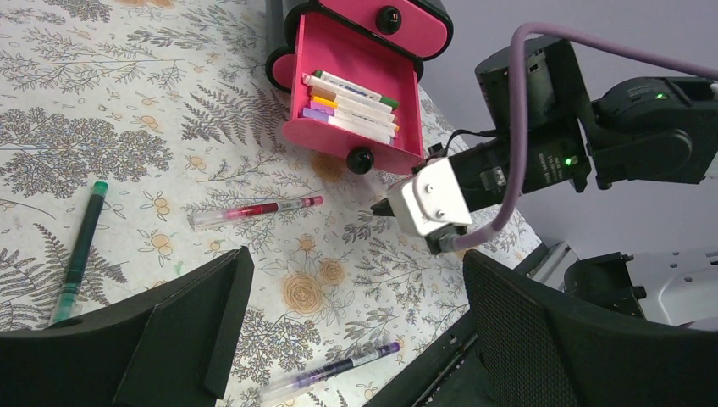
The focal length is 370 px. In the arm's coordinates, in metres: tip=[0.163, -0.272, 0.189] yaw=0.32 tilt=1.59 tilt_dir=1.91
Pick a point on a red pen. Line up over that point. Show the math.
Red pen: pixel (205, 220)
Going straight down, the gripper lands at: (225, 371)
Error right in the image ≈ -0.049 m
Error up in the image ≈ 0.114 m
Image right, in the arm's axes = (cos(yaw), sin(yaw)) = (cos(0.32), sin(0.32)) = (0.949, 0.315)
Image up, in the arm's axes = (-sin(yaw), cos(yaw)) = (-0.315, 0.949)
Move = error right × image right + error up × image up = -0.049 × (0.949, 0.315) + 0.114 × (-0.315, 0.949) = (-0.082, 0.093) m
Target = tip + move = (0.163, -0.272) + (-0.082, 0.093) = (0.081, -0.179) m
Length of the move = √((-0.082)² + 0.093²) = 0.124 m
Lined up to begin with (within 0.02 m)? 0.124 ≥ 0.02, so no
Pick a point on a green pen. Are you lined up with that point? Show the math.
Green pen: pixel (80, 250)
Going straight down, the gripper lands at: (225, 371)
Error right in the image ≈ -0.117 m
Error up in the image ≈ 0.056 m
Image right, in the arm's axes = (cos(yaw), sin(yaw)) = (cos(0.32), sin(0.32)) = (0.949, 0.315)
Image up, in the arm's axes = (-sin(yaw), cos(yaw)) = (-0.315, 0.949)
Move = error right × image right + error up × image up = -0.117 × (0.949, 0.315) + 0.056 × (-0.315, 0.949) = (-0.129, 0.016) m
Target = tip + move = (0.163, -0.272) + (-0.129, 0.016) = (0.034, -0.256) m
Length of the move = √((-0.129)² + 0.016²) = 0.130 m
Lined up (within 0.02 m)? 0.130 ≥ 0.02, so no
